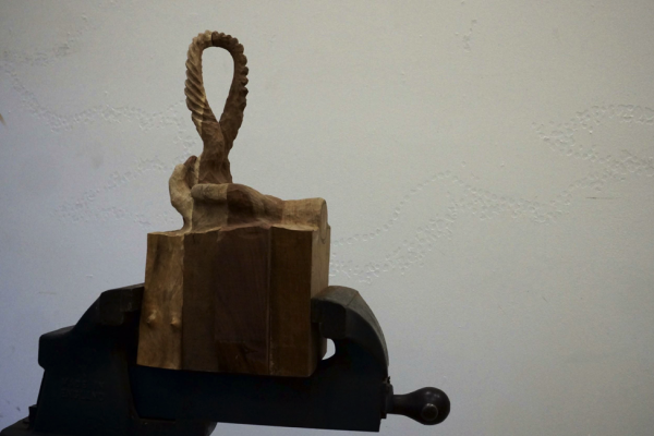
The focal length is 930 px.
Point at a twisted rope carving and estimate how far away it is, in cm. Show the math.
Position in the image: (204, 112)
Edge pixels: (215, 32), (216, 182)
Apparent size = √((216 − 215)² + (182 − 32)²) = 150 px
True size ≈ 16.3 cm
Depth = focal length × true size ÷ apparent size = 930 × 16.3 ÷ 150 = 101.1 cm
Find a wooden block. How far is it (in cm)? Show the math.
Position in the image: (295, 298)
Edge pixels: (292, 375), (299, 226)
Apparent size = √((299 − 292)² + (375 − 226)²) = 149 px
True size ≈ 14.1 cm
Depth = focal length × true size ÷ apparent size = 930 × 14.1 ÷ 149 = 88.0 cm
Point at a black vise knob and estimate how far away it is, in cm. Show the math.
Position in the image: (422, 406)
Edge pixels: (390, 404), (449, 407)
Apparent size = √((449 − 390)² + (407 − 404)²) = 59 px
True size ≈ 5.8 cm
Depth = focal length × true size ÷ apparent size = 930 × 5.8 ÷ 59 = 91.4 cm
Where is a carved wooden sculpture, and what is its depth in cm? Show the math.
Position in the image: (232, 256)
Edge pixels: (213, 34), (242, 371)
Apparent size = √((242 − 213)² + (371 − 34)²) = 338 px
True size ≈ 32.6 cm
Depth = focal length × true size ÷ apparent size = 930 × 32.6 ÷ 338 = 89.7 cm
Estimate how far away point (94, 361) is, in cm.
94.1
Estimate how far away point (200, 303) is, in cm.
89.8
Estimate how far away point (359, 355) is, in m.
0.910
